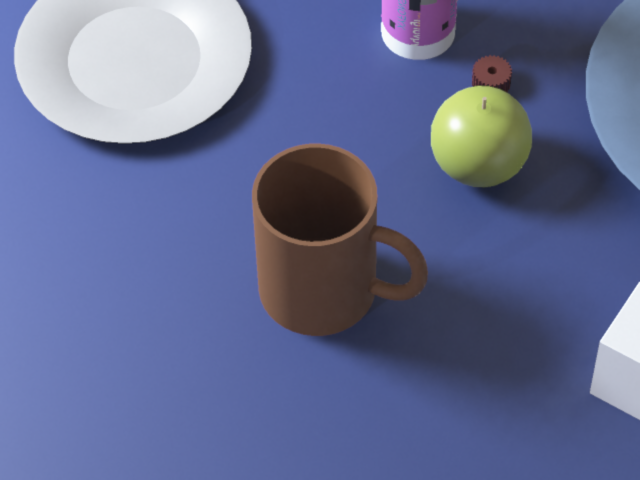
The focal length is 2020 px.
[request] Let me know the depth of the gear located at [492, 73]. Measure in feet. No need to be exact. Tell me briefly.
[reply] Looks like 5 feet.
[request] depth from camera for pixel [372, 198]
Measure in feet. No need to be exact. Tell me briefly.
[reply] Roughly 4 feet.
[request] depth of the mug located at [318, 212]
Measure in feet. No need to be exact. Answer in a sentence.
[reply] It's roughly 4 feet from the lens.
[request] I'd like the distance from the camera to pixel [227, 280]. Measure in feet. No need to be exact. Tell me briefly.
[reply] 4 feet.
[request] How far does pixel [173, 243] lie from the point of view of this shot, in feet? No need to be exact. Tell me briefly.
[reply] Depth: 4 feet.
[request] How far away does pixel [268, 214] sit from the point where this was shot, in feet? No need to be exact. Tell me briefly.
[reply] Estimated at 4 feet.
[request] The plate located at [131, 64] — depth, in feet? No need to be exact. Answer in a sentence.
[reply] Its depth is about 5 feet.
